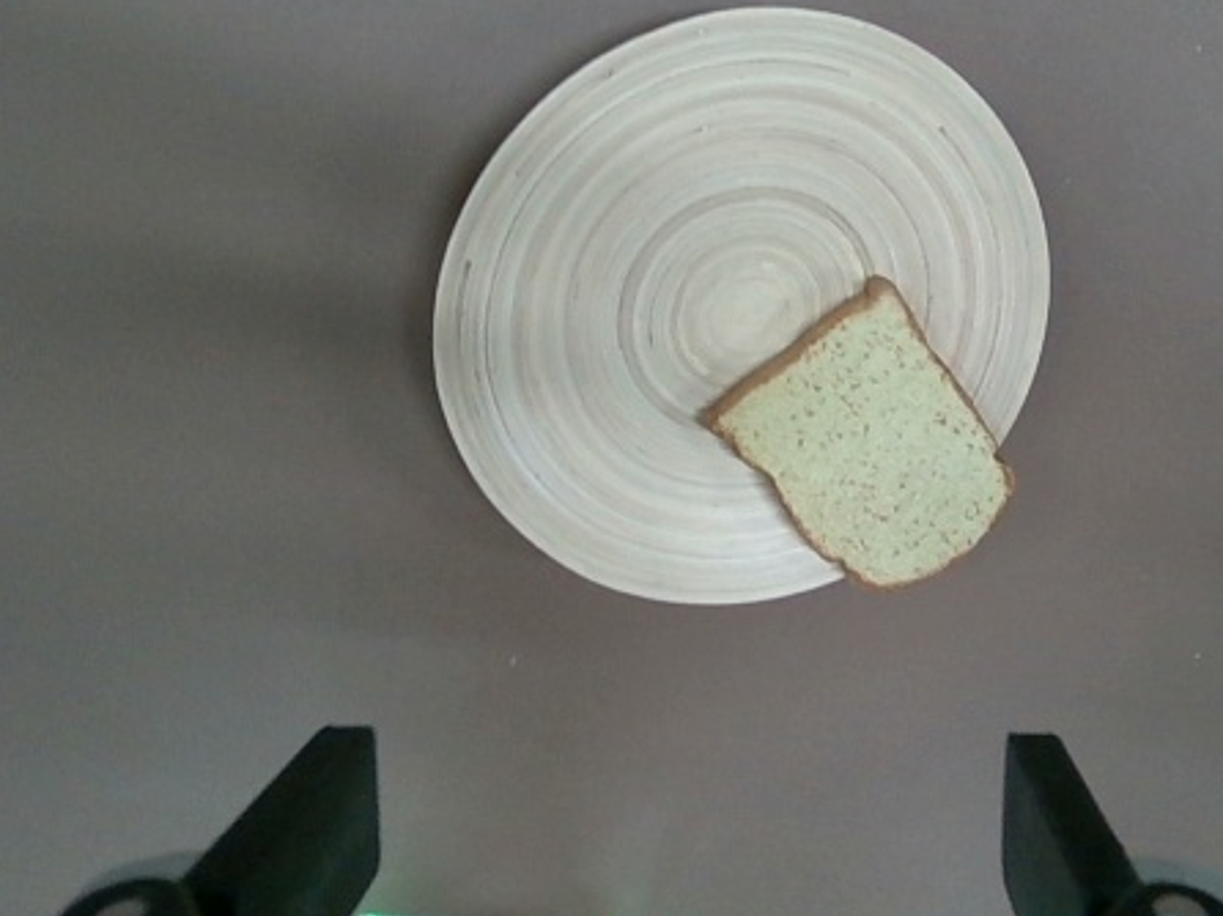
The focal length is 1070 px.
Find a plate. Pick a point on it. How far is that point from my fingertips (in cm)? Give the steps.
Where the fingertips would meet: pixel (695, 753), depth: about 16.4 cm
Plate: pixel (673, 259), depth: about 51.4 cm
Forward = object depth - fingertip depth = 51.4 - 16.4 = 35.0 cm
Right of the fingertips: about -3.3 cm
Down from the fingertips: about -10.7 cm
Distance = sqrt(forward^2 + right^2 + down^2) = sqrt(35.0^2 + (-3.3)^2 + (-10.7)^2) = 36.7 cm
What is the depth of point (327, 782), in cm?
13.4
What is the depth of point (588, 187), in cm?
47.7
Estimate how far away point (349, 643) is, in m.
0.56
